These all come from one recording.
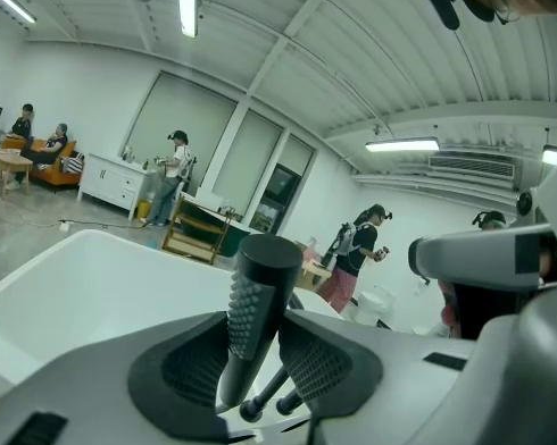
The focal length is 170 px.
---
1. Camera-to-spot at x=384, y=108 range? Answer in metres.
1.99 m
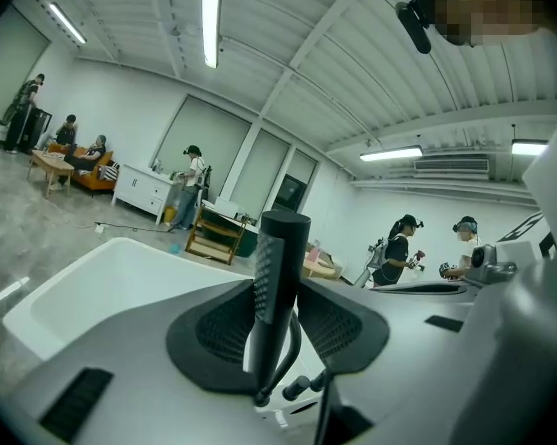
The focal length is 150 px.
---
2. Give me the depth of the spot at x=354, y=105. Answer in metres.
1.71 m
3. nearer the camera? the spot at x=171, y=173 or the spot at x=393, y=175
the spot at x=171, y=173
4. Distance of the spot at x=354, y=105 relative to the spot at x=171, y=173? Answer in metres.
3.25 m
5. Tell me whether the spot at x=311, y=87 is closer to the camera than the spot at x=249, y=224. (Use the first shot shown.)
yes
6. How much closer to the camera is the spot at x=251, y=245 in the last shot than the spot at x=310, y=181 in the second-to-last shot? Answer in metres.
0.96 m
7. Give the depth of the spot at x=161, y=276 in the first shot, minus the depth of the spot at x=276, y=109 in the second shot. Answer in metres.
-1.79 m
